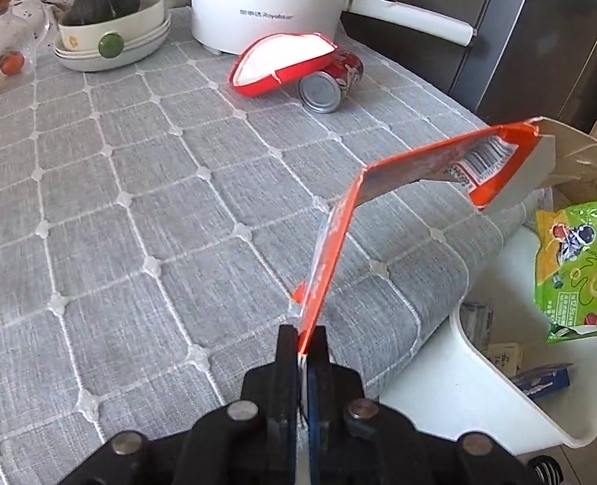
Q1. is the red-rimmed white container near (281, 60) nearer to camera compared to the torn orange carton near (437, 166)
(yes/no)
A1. no

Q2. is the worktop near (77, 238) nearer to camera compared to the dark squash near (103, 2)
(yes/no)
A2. yes

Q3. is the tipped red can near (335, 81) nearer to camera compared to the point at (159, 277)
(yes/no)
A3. no

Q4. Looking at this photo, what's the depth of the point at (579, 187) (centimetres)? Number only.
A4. 94.3

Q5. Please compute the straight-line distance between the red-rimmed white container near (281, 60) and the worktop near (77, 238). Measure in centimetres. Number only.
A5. 28.2

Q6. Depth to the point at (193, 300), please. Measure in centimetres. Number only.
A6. 22.5

